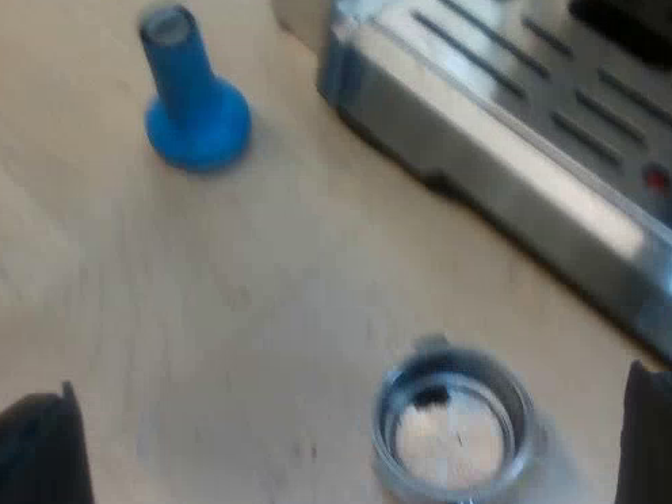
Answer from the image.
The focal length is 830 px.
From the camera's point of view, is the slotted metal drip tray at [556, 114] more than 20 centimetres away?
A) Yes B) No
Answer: A)
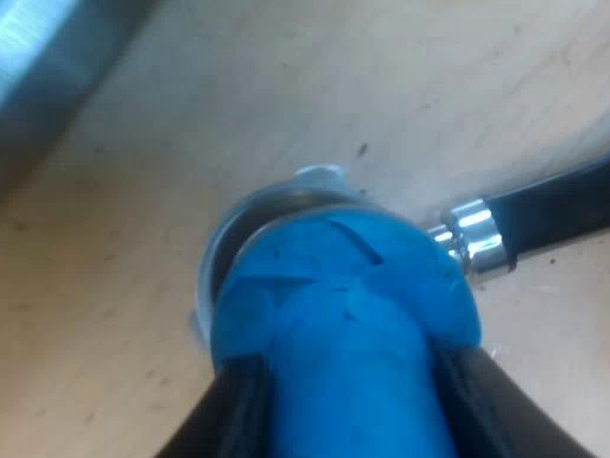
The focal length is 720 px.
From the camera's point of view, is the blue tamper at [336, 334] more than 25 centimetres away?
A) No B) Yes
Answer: A)
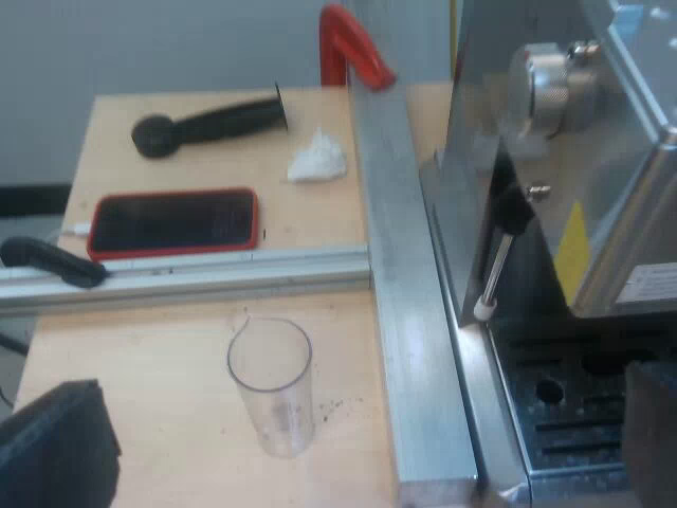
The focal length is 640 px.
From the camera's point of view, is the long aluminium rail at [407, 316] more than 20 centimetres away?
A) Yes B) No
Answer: A)
